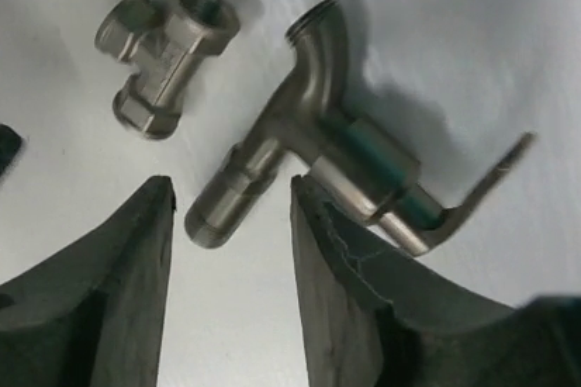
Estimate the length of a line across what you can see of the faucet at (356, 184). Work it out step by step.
True size ≈ 6.9 cm
Edges: (259, 117), (441, 242)
Size in the image = √((441 - 259)² + (242 - 117)²) = 221 px
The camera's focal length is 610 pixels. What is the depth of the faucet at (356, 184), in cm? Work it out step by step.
Distance from the camera = focal length × true size / size in the image = 610 × 6.9 / 221 = 19.0 cm
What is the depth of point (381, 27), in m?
0.192
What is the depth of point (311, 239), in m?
0.108
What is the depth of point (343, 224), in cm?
10.8
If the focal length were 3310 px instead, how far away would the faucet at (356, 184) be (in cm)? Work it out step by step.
Distance from the camera = focal length × true size / size in the image = 3310 × 6.9 / 221 = 103.3 cm
